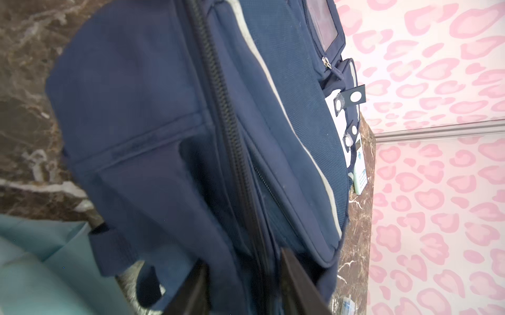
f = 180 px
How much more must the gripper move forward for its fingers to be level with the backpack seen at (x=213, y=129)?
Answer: Still 0.8 centimeters.
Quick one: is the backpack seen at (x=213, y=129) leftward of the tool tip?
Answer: Yep.
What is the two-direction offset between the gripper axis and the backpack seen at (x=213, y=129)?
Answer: It's 1.4 centimeters to the left and 6.5 centimeters up in the gripper's frame.
